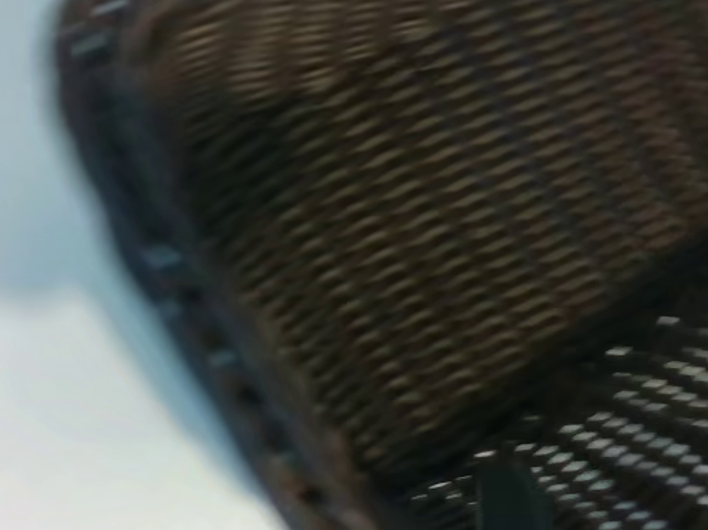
**Pixel (559,330): less than 10 inches from camera? Reply YES or NO.**
NO

**What depth would a depth sensor at the camera report for pixel (412,275)? I need it in inches.**
11.8

**Tell me how far into the scene pixel (672,95) sits, measured from the camera. I need it in inches.**
13.8

**Distance of pixel (331,141) relative to pixel (559,330)? I need it in inches.**
5.2

